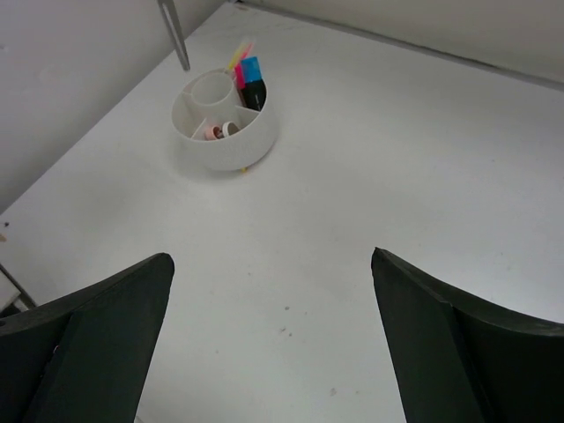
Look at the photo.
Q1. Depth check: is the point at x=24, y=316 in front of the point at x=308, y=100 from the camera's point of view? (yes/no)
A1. Yes

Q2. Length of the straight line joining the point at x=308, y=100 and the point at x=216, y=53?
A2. About 249 mm.

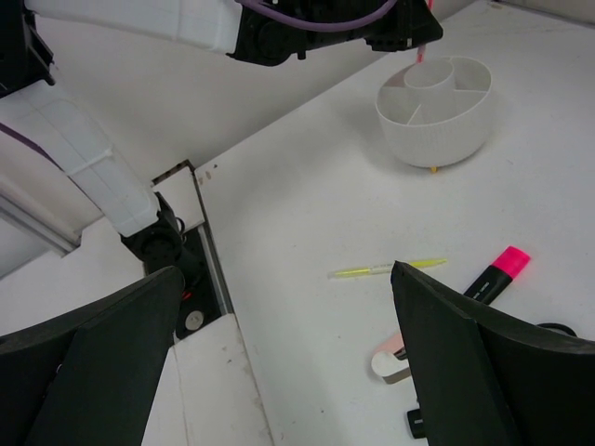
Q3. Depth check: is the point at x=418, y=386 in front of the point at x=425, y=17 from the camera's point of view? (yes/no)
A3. Yes

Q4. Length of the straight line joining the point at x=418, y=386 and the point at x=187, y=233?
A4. About 583 mm.

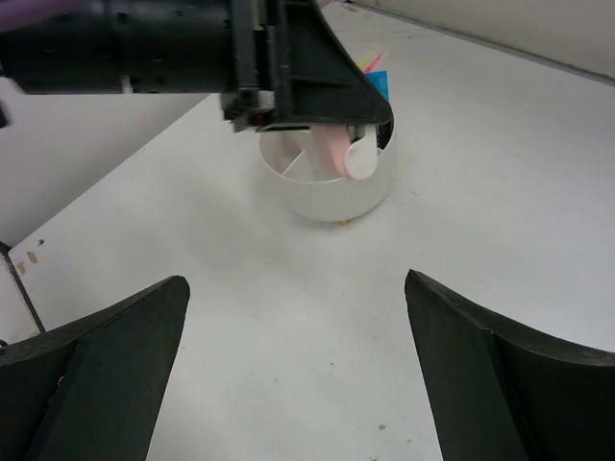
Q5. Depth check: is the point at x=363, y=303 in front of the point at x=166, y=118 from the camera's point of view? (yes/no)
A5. Yes

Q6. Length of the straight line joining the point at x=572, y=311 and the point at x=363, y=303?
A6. About 191 mm.

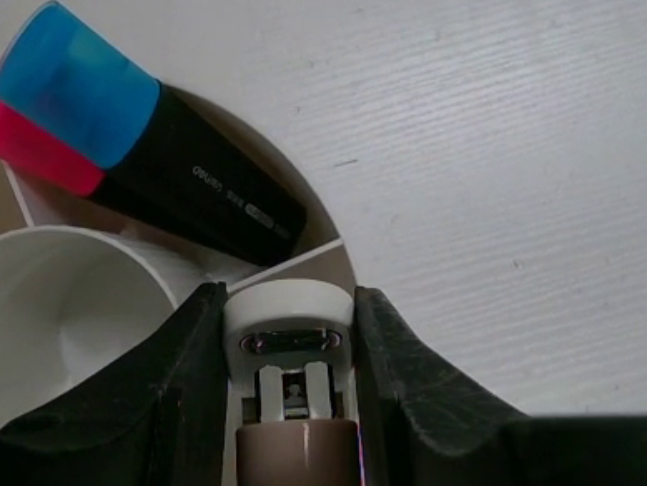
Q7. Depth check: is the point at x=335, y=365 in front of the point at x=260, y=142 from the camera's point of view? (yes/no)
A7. Yes

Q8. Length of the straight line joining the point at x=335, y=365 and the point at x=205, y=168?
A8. About 74 mm.

